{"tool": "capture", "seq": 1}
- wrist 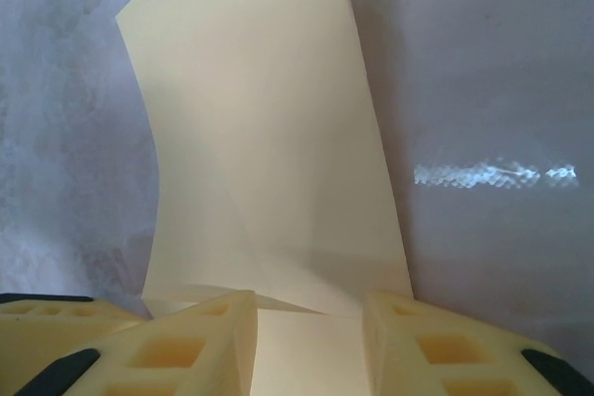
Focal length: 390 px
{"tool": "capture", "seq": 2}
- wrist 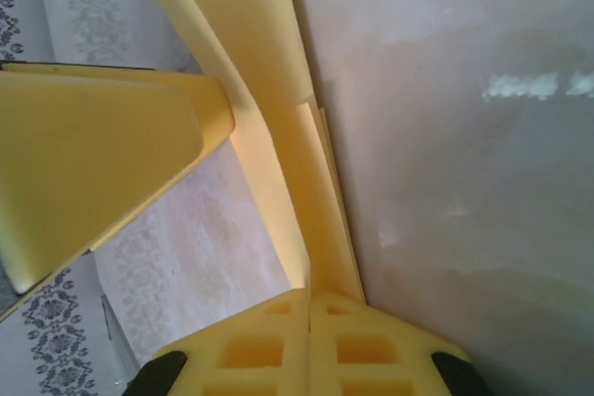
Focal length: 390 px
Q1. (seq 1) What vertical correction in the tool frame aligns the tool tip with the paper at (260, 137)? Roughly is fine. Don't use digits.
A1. One inch up.

